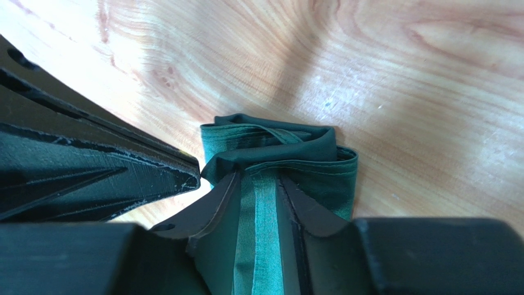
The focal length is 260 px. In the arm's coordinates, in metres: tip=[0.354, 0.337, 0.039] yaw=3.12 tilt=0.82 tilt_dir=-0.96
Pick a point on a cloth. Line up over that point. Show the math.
Cloth: pixel (268, 148)
Going straight down, the gripper lands at: (257, 177)
Error right in the picture ≈ 0.009 m
Error up in the picture ≈ 0.018 m
Picture right, in the arm's axes = (cos(yaw), sin(yaw)) = (cos(3.12), sin(3.12)) = (-1.000, 0.022)
Picture up, in the arm's axes = (-sin(yaw), cos(yaw)) = (-0.022, -1.000)
Move = error right · picture right + error up · picture up = 0.009 · (-1.000, 0.022) + 0.018 · (-0.022, -1.000) = (-0.009, -0.018) m
Target = tip + move = (0.354, 0.337) + (-0.009, -0.018) = (0.345, 0.319) m
Distance to move = √((-0.009)² + (-0.018)²) = 0.02012 m
Lined up before moving (within 0.02 m)? 0.02012 ≥ 0.02, so no
